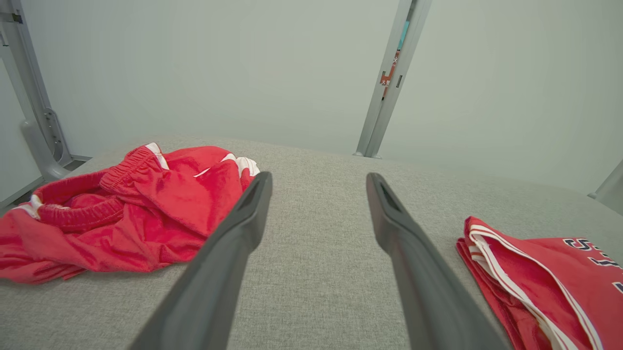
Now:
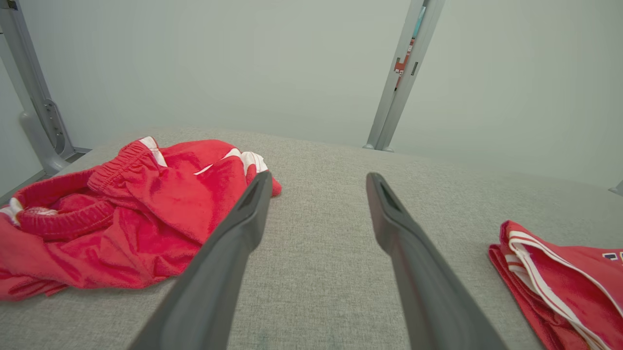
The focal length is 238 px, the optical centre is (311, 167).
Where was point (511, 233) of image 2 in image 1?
[472, 226]
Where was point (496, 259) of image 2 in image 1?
[462, 250]
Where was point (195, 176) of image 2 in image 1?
[195, 178]
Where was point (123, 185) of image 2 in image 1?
[132, 185]
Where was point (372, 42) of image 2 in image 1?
[359, 56]
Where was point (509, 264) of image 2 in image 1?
[472, 254]
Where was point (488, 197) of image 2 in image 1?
[462, 198]
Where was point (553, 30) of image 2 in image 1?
[526, 45]
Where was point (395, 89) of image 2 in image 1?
[382, 99]
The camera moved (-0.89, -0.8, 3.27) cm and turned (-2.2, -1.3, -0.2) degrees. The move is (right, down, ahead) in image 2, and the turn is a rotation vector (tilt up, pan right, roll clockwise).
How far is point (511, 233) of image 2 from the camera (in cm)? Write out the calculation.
Same point in image 1: (472, 226)
Lens distortion: too large to triangulate
Depth by eye ≈ 22.2 cm
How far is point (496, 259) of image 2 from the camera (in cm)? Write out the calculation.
Same point in image 1: (462, 250)
Lens distortion: small
Corrected for the turn = (462, 250) rotated by (2.2, 1.3, 0.2) degrees = (467, 242)
Shift in x = 467 − 496 = -29 px
Pixels from centre = 467 − 311 = 156 px
Depth = (focal length × move right − pixels from centre × move ahead) / shift = (238 × (-0.89) − 156 × 3.27) / (-29) = (-211.82 − 510.12) / (-29) = -721.94 / (-29) = 24.9 cm
